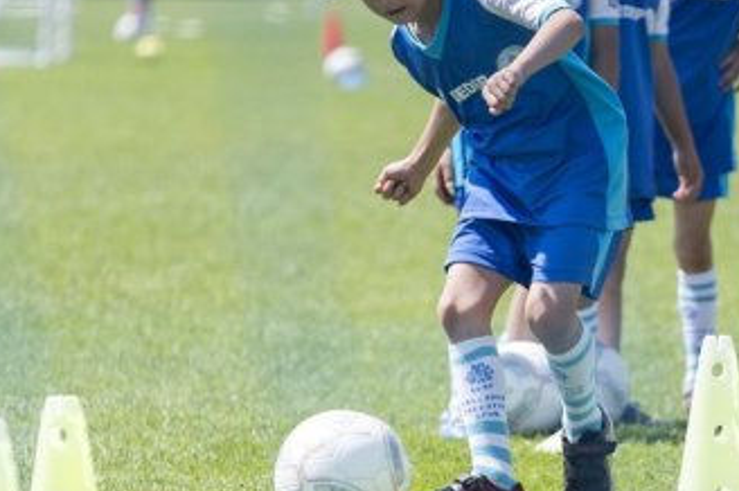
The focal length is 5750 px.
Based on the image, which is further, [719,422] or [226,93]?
[226,93]

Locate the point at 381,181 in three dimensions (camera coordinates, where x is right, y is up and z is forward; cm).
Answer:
(3, 16, 1451)

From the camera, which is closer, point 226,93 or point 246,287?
point 246,287

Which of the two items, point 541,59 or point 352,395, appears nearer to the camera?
point 541,59

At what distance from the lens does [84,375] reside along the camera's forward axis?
2040 centimetres

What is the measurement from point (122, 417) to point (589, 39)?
299cm

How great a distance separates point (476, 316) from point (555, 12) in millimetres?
1034

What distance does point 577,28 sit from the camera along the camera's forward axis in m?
13.9

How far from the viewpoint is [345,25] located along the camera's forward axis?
70908mm

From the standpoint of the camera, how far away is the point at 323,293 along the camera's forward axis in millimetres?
25127

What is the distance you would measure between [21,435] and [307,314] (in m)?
6.01

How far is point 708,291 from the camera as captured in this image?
65.3 feet

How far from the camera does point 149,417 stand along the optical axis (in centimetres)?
1860

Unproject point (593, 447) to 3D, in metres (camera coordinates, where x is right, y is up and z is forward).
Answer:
(0.58, -0.52, 14.79)

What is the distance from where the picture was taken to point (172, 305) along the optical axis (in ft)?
79.6

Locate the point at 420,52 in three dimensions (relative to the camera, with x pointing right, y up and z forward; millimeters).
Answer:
(129, 491, 14661)

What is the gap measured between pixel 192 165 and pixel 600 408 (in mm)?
21421

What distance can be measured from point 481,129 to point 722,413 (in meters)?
1.05

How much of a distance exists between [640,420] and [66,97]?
29.0 meters

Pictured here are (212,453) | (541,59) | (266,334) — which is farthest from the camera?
(266,334)

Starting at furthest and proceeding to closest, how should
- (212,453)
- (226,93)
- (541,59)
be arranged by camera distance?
(226,93)
(212,453)
(541,59)

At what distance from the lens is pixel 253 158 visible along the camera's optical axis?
37390 millimetres

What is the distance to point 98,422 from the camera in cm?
1839
